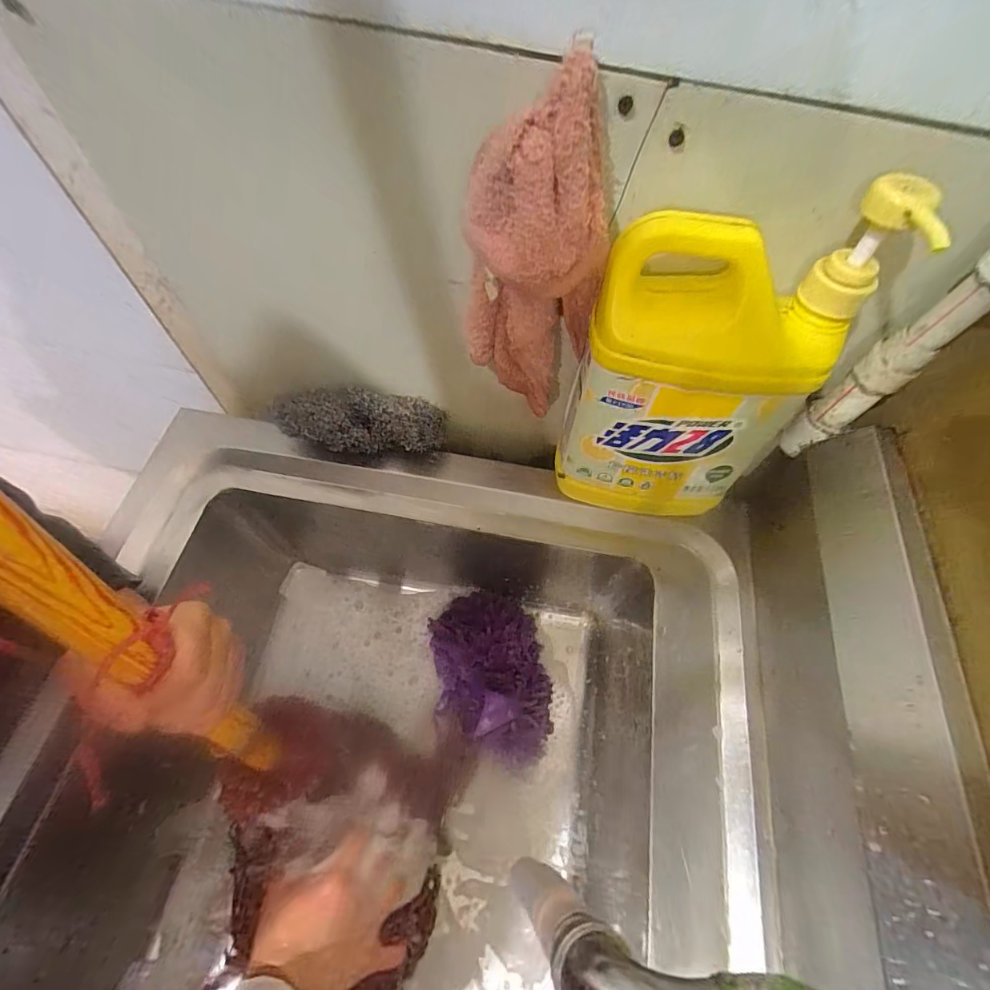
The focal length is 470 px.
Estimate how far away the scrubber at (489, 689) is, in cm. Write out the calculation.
Edges: (484, 590), (504, 762)
True size ≈ 20.2 cm
Size in the image = √((504 − 484)² + (762 − 590)²) = 173 px
Depth = focal length × true size / size in the image = 470 × 20.2 / 173 = 54.9 cm
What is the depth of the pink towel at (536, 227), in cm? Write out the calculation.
Edges: (548, 83), (546, 412)
True size ≈ 20.9 cm
Size in the image = √((548 − 546)² + (412 − 83)²) = 329 px
Depth = focal length × true size / size in the image = 470 × 20.9 / 329 = 29.9 cm
